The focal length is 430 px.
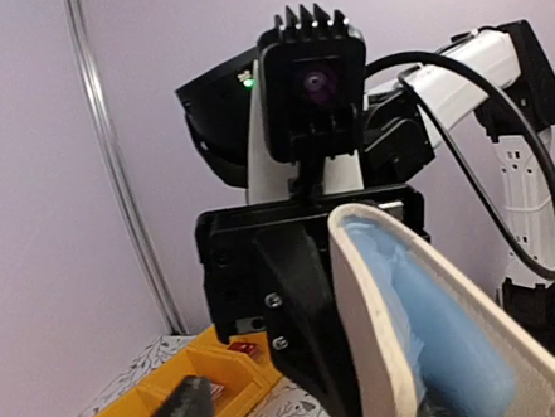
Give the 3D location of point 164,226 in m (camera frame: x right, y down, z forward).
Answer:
(-0.255, 0.041, 0.947)

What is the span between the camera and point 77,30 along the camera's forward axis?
0.841m

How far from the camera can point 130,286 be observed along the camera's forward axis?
928 mm

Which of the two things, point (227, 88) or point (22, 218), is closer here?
point (227, 88)

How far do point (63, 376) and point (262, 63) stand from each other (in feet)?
2.614

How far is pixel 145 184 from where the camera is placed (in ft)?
3.041

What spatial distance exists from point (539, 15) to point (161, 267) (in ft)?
3.079

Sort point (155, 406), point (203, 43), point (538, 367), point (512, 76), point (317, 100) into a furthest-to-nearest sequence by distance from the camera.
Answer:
point (203, 43) > point (155, 406) > point (512, 76) > point (317, 100) > point (538, 367)

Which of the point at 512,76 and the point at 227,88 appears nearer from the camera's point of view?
the point at 227,88

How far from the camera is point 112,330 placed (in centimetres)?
85.1

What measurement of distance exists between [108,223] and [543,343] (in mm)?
852

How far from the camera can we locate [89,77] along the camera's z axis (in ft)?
2.856

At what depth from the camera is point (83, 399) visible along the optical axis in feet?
2.417

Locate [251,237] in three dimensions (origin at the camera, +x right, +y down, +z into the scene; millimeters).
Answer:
(-10, 11, 163)

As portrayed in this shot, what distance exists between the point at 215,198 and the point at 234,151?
0.651m

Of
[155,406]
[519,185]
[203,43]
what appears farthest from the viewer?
[203,43]

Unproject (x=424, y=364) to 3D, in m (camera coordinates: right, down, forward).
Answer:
(0.030, 0.033, 0.083)

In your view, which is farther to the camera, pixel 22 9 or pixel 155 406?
pixel 22 9

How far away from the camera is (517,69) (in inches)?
14.47

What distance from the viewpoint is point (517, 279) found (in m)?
0.473

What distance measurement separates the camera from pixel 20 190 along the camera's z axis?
0.697 m

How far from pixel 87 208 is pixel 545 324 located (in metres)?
0.848

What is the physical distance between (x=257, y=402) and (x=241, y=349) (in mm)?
159
